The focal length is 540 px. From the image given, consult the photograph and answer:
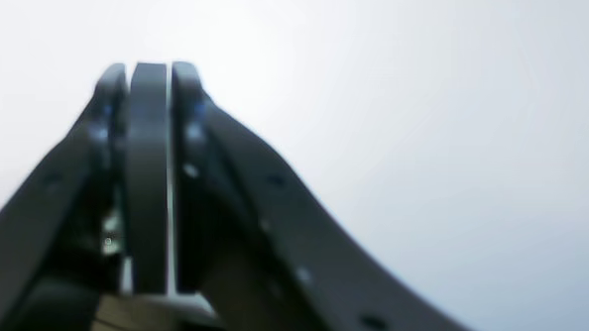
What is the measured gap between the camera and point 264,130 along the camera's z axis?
175mm

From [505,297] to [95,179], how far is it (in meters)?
0.142

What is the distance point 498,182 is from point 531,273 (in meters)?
0.029

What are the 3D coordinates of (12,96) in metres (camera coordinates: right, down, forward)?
(-0.089, -0.022, 0.159)

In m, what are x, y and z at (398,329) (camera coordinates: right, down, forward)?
(0.010, 0.017, 0.062)

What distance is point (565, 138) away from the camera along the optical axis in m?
0.192

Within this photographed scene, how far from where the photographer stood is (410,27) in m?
0.186

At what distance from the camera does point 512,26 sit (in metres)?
0.192

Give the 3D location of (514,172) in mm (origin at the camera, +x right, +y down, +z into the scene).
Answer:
(68, 2, 188)

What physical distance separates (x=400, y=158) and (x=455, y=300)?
0.151 feet

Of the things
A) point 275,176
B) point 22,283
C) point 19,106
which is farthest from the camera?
point 19,106

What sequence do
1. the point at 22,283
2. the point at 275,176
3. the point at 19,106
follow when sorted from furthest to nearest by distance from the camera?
the point at 19,106 > the point at 275,176 > the point at 22,283

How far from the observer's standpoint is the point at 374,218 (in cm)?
17.8

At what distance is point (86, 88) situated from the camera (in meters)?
0.164

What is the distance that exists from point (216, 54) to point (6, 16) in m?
0.070

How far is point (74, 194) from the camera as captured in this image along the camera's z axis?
0.076m

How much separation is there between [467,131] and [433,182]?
0.067 ft

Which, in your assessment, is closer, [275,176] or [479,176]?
[275,176]

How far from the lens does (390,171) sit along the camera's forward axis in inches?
7.11

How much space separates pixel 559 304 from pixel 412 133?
0.068 m

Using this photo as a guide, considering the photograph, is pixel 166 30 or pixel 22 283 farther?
pixel 166 30

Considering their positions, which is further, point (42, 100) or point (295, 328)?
point (42, 100)

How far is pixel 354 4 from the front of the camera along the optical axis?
183 millimetres
